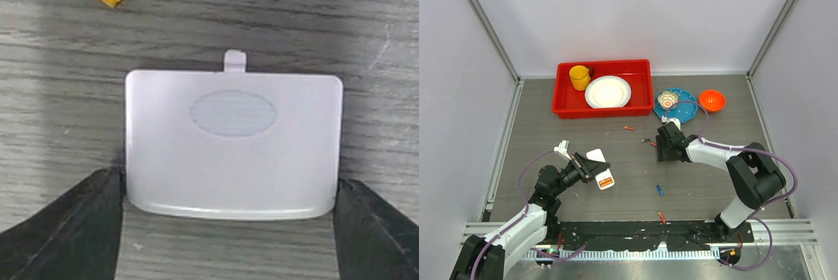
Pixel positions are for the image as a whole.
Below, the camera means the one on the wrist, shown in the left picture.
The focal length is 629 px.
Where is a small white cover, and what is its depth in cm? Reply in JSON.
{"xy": [234, 142], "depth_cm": 13.9}
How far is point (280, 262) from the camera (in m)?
0.156
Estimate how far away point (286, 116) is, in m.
0.138
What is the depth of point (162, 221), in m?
0.154
